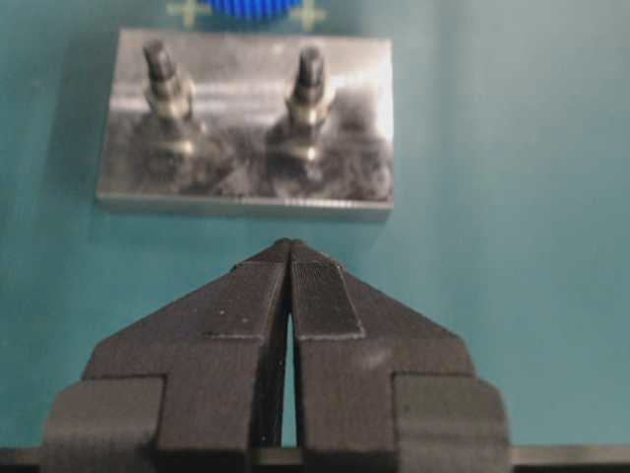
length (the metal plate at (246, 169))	0.15 m.
